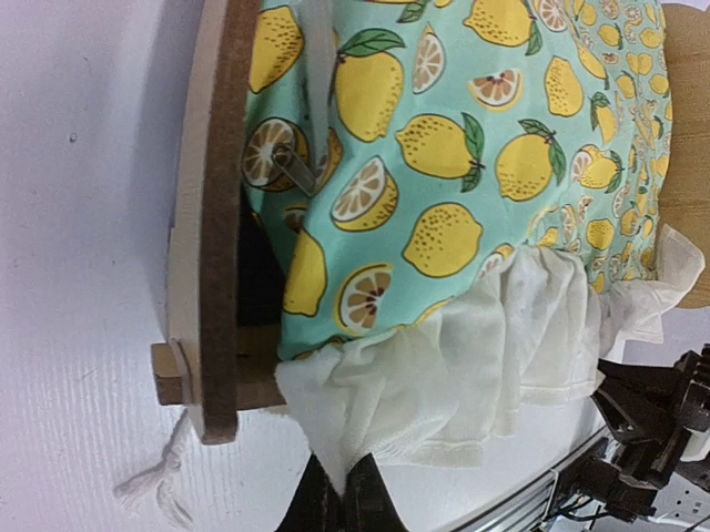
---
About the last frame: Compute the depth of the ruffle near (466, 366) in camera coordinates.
12.6 cm
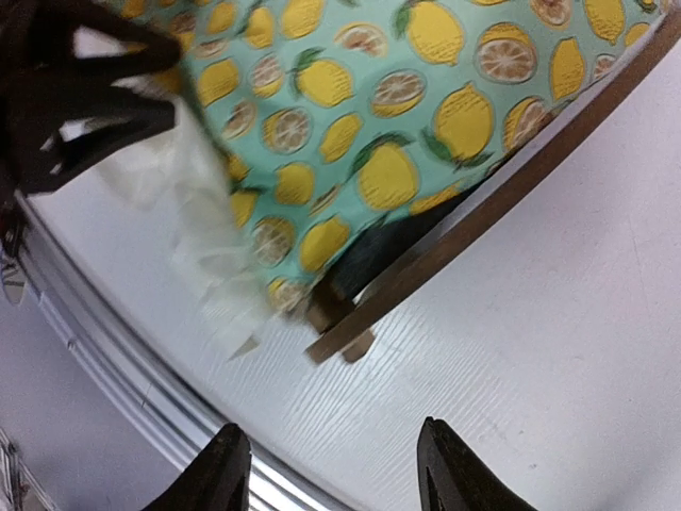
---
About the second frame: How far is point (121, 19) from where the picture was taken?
13.0 cm
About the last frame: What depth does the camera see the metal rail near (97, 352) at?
33.1 cm
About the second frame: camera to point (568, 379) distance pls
21.2 cm
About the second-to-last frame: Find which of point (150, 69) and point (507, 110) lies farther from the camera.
Point (150, 69)
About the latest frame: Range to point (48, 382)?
37.7 cm
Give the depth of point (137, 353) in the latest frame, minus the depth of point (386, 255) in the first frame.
21.2 cm
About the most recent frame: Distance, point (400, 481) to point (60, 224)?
45.6 cm
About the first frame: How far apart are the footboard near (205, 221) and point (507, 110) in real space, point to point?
9.2 cm
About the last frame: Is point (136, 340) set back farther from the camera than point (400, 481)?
Yes
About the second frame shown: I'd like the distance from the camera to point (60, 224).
35.7 cm
